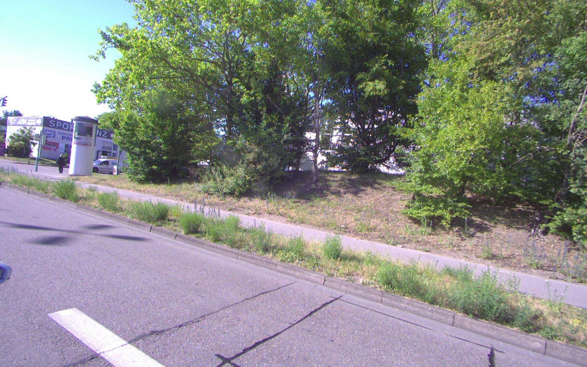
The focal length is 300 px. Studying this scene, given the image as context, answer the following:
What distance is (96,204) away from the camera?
10.3 meters

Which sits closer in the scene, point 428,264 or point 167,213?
point 428,264

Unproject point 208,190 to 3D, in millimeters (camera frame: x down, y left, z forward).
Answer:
(-69, 4189, 14628)

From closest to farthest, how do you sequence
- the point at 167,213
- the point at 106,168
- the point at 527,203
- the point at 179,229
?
1. the point at 179,229
2. the point at 167,213
3. the point at 527,203
4. the point at 106,168

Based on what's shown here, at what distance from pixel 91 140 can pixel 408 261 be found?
74.4 feet

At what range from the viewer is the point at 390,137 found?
13.8 meters

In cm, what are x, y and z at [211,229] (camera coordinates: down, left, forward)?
(89, 200, 727)

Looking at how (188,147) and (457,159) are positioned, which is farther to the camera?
(188,147)

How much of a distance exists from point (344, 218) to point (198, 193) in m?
7.79

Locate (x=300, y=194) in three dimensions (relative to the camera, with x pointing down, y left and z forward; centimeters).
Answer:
(13, -23, 1343)

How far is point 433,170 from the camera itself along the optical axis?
33.7 feet

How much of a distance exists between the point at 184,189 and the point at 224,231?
9.35 metres

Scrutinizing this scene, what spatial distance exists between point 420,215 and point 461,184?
1.54m

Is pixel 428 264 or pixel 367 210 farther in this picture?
pixel 367 210

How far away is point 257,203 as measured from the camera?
42.3 ft

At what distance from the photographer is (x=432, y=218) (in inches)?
401

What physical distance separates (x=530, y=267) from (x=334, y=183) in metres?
8.19

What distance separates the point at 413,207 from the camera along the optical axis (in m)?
10.7

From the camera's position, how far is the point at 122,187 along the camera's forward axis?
1633cm

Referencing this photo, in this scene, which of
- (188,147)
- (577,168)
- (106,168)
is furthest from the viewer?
(106,168)

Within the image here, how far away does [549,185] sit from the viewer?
8.58m

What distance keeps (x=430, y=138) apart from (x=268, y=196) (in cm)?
704

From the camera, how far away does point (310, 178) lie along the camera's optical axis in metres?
15.0
